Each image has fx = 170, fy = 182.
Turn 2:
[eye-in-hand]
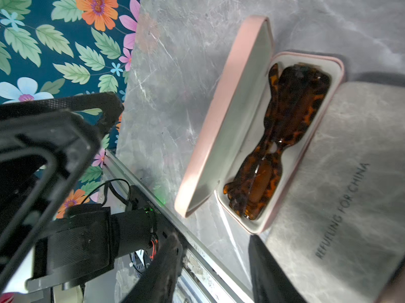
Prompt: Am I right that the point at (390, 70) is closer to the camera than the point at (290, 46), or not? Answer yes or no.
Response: Yes

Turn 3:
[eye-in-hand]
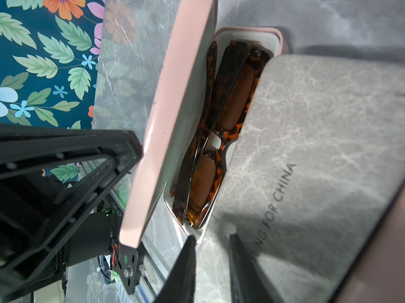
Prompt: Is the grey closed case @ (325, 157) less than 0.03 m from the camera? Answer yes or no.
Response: No

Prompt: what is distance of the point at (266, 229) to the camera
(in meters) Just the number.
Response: 0.085

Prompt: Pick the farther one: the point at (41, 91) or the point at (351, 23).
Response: point at (41, 91)

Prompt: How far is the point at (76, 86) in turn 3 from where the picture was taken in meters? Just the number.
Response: 0.469

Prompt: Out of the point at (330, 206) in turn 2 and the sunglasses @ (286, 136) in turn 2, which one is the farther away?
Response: sunglasses @ (286, 136) in turn 2

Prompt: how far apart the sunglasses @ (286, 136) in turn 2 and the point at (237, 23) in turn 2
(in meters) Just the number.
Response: 0.154

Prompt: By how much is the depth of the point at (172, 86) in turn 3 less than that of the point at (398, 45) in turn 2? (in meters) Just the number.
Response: 0.027

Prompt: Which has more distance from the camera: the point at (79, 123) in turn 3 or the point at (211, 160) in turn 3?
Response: point at (79, 123) in turn 3

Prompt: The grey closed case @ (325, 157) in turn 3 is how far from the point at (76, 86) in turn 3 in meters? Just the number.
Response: 0.588

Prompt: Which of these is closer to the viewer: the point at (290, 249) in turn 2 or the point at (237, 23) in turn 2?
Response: point at (290, 249) in turn 2

